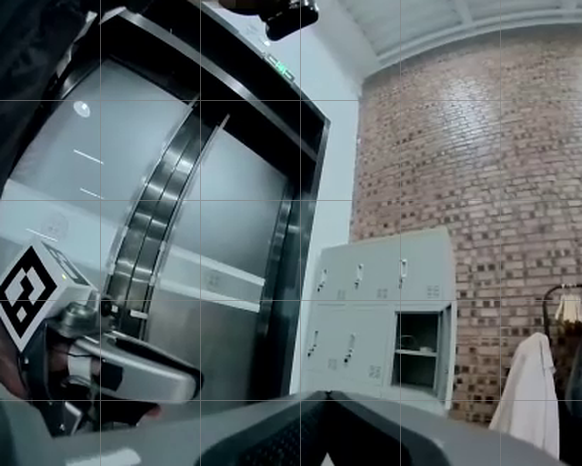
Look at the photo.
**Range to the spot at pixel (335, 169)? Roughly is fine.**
Roughly 2.2 m.

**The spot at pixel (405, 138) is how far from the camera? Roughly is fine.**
About 2.2 m from the camera.

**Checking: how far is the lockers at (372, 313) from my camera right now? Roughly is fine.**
That's 1.1 m.

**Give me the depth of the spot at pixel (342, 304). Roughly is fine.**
The spot at pixel (342, 304) sits about 1.3 m away.

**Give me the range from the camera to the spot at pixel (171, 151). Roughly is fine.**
Depth: 1.3 m.

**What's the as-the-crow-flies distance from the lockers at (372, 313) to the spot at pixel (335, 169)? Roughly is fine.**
1.5 m or so.

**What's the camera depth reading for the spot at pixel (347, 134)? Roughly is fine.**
Roughly 2.6 m from the viewpoint.

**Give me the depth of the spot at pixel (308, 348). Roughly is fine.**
The spot at pixel (308, 348) sits about 1.3 m away.

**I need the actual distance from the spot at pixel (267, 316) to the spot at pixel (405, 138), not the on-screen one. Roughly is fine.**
Approximately 2.3 m.

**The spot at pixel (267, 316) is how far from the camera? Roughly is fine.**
Roughly 1.5 m.

